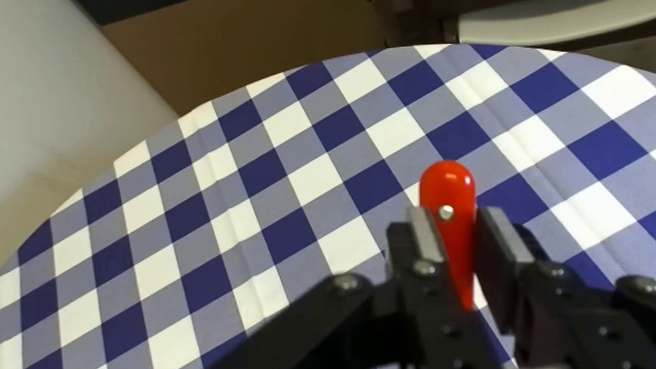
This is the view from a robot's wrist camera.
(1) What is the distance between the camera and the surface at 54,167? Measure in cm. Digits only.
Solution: 98
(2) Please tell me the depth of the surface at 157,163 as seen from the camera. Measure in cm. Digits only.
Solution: 62
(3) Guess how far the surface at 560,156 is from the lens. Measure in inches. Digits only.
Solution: 17
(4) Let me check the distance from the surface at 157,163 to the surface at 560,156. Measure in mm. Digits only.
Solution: 422
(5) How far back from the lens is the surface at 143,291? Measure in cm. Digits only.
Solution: 53
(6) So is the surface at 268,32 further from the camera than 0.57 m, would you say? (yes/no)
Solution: yes
